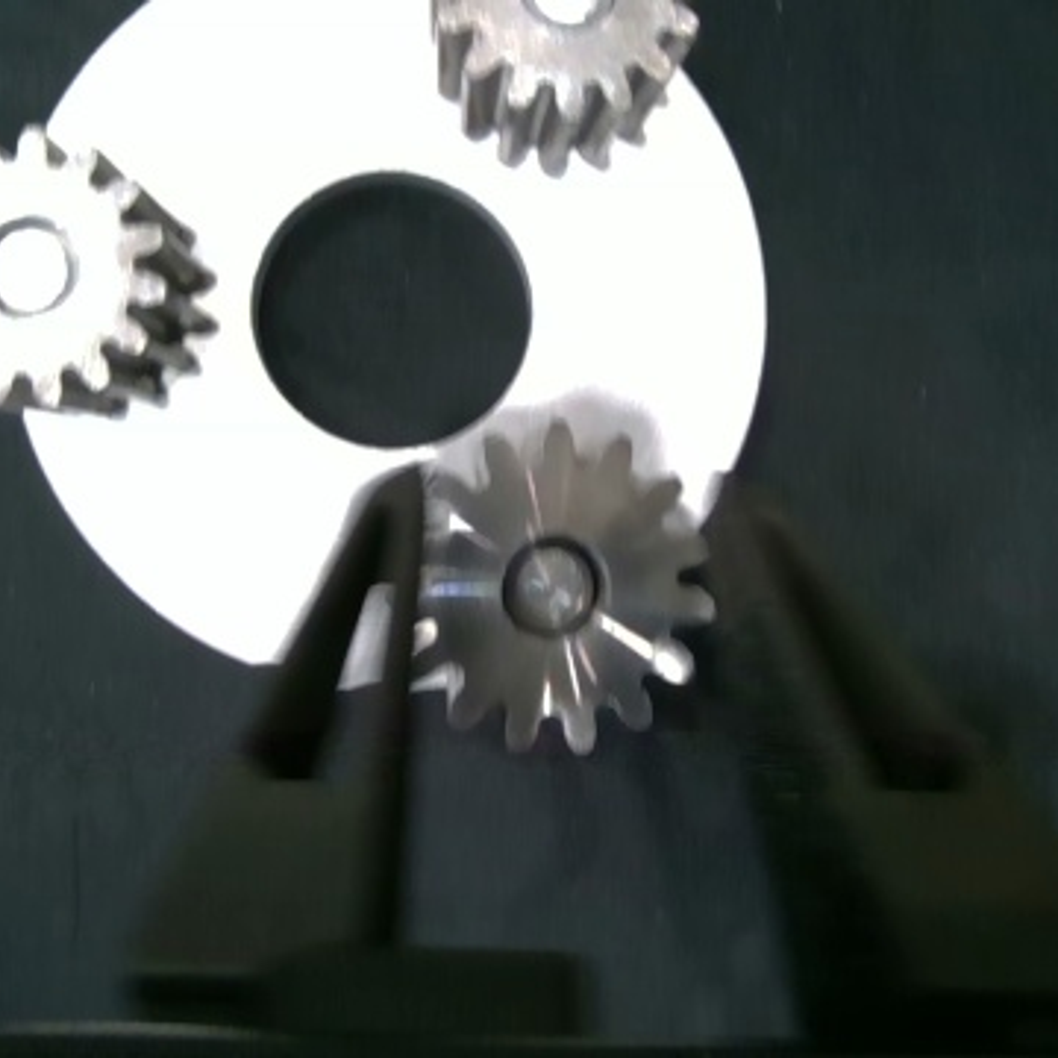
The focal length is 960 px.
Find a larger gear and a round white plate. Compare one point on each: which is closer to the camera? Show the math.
Larger gear: at (559, 589), depth ≈ 12.6 cm
Round white plate: at (198, 545), depth ≈ 17.0 cm
Comparison: 12.6 < 17.0
Closer to the camera: larger gear
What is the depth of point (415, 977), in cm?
6.2
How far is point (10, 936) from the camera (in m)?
0.176
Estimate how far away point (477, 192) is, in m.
0.170
